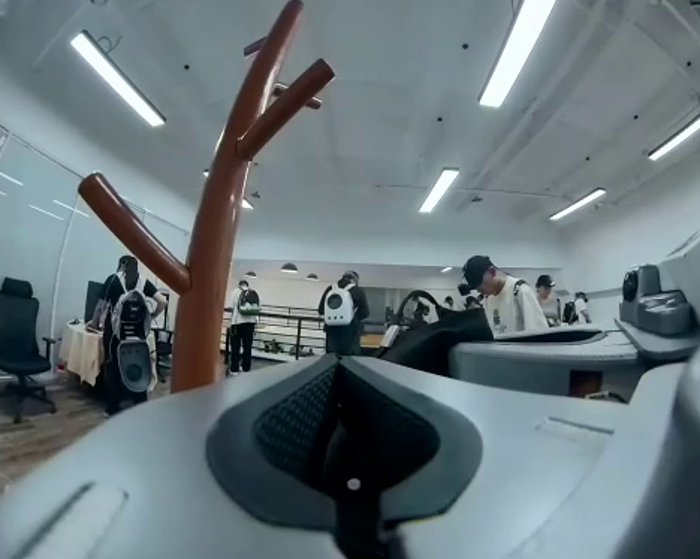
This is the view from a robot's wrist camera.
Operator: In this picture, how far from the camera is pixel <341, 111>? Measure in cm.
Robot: 239.2 cm
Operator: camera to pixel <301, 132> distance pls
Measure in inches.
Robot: 109.8 in
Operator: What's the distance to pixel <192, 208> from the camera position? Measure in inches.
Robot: 137.6 in
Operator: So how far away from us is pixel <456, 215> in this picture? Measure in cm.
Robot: 458.0 cm
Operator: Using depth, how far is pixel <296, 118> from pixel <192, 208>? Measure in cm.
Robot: 259.0 cm
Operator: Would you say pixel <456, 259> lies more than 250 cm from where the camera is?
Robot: Yes
